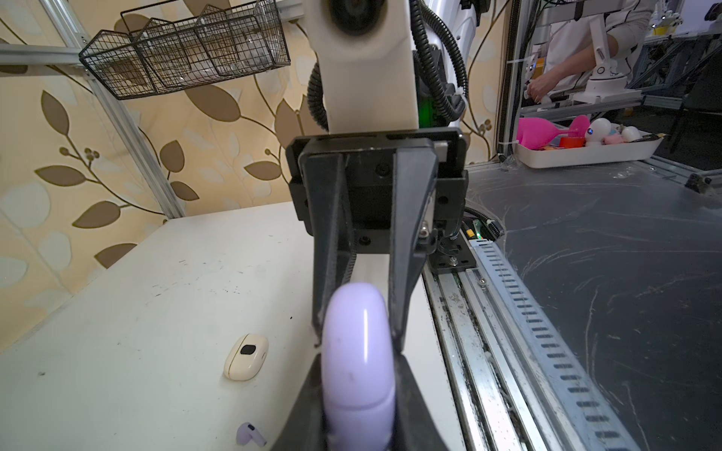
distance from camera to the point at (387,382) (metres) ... 0.071
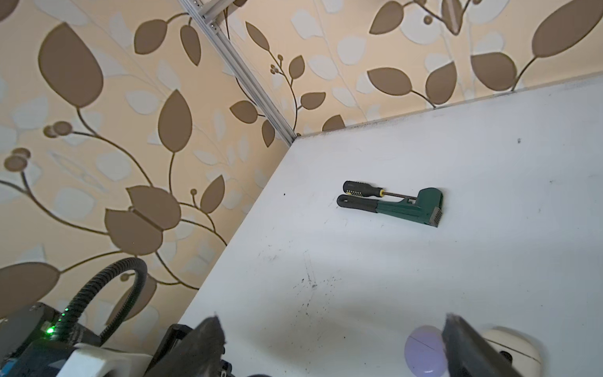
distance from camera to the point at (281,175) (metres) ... 0.817
